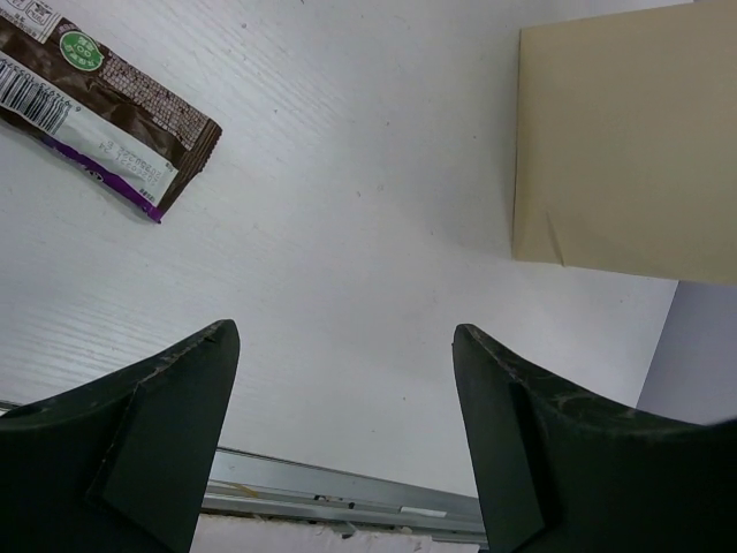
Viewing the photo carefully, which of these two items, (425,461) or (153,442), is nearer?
(153,442)

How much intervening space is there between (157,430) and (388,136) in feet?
0.900

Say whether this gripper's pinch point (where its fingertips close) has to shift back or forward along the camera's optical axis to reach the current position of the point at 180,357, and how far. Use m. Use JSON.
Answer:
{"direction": "back", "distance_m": 0.043}

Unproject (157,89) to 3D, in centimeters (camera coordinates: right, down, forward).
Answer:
(-9.8, -9.3, 21.8)

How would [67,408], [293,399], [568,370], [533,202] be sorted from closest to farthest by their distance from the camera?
[67,408] → [293,399] → [533,202] → [568,370]

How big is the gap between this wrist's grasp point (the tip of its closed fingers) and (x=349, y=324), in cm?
18.2

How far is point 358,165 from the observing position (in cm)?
31.2

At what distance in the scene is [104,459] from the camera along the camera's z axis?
0.074 m

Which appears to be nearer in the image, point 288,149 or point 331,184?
point 288,149

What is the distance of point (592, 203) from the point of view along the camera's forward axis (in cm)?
35.6

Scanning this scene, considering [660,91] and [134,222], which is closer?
[134,222]

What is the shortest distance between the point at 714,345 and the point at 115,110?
88.3 centimetres

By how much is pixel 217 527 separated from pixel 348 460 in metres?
0.106

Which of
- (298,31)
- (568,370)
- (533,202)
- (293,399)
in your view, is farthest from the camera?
(568,370)

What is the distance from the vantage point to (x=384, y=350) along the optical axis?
0.356 m

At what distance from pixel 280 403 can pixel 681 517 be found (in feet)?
0.915

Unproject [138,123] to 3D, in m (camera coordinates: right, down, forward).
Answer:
(-0.105, -0.074, 0.212)

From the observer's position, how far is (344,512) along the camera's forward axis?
37.8cm

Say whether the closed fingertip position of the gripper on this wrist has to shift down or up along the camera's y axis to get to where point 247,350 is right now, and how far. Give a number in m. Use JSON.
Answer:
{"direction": "down", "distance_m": 0.027}

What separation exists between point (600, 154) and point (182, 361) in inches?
14.05

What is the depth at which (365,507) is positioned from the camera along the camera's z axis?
0.397 meters

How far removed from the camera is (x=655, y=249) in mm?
327

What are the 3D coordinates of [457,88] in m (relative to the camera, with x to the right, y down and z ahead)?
(0.078, -0.153, 0.357)

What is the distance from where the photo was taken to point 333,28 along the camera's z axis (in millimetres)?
282

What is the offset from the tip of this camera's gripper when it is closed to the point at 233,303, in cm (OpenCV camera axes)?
(-7.1, -0.3, 12.3)

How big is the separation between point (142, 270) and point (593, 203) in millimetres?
327

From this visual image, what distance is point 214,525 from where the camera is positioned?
11.37 inches
